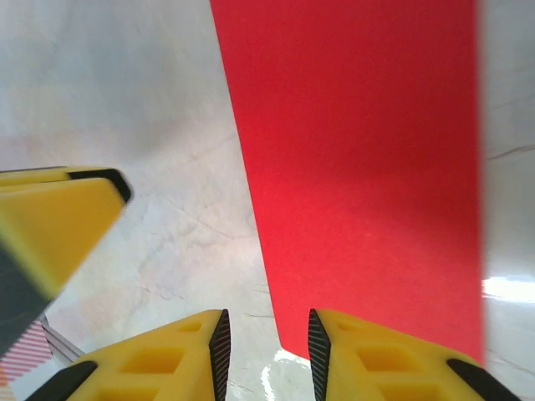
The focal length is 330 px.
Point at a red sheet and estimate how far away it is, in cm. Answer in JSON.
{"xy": [354, 92], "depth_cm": 12.0}
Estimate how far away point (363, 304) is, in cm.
14.4
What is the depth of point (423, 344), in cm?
6.7
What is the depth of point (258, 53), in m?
0.142
